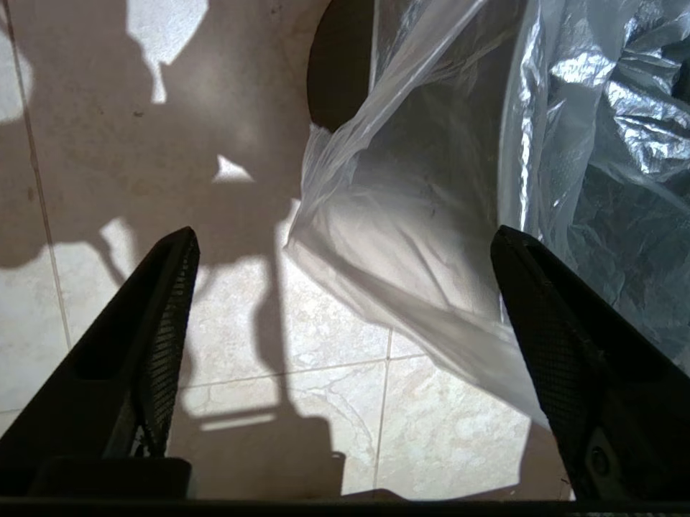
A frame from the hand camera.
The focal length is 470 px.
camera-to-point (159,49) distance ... 13.2 inches
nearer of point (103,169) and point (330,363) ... point (103,169)
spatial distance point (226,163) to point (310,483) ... 14.8 inches
